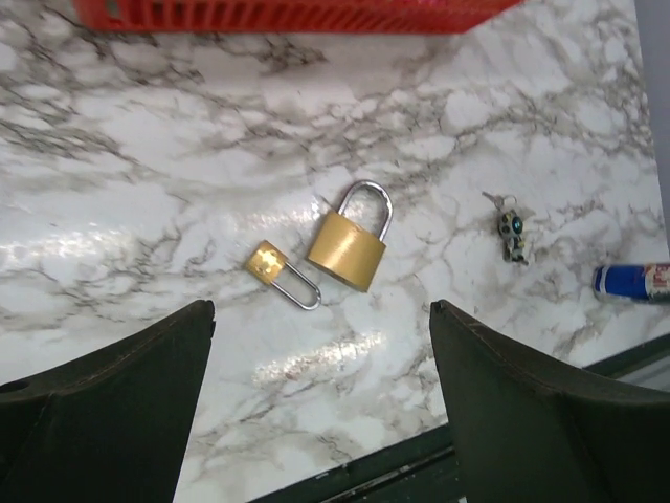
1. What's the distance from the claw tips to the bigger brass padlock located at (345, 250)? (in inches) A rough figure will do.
9 in, roughly.
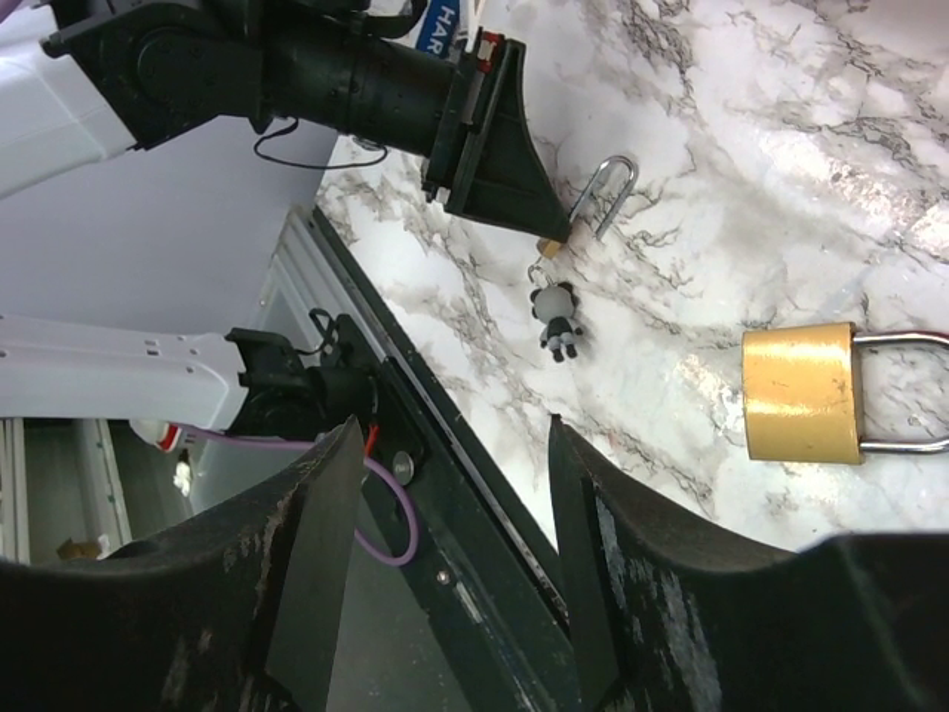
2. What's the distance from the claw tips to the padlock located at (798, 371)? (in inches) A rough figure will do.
8 in, roughly.
